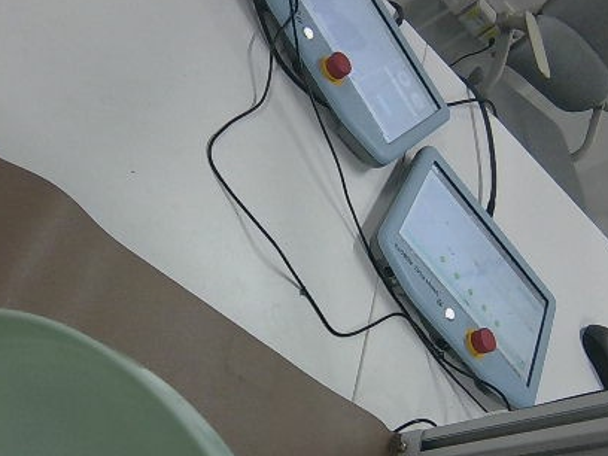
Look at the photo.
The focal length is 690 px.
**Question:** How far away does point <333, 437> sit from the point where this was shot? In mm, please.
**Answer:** around 496 mm

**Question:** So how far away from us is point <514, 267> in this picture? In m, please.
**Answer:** around 0.936 m

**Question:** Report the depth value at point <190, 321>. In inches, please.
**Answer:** around 17.7 in

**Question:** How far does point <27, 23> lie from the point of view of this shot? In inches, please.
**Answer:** around 23.1 in

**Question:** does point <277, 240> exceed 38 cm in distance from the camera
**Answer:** yes

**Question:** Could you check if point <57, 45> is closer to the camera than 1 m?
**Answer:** yes

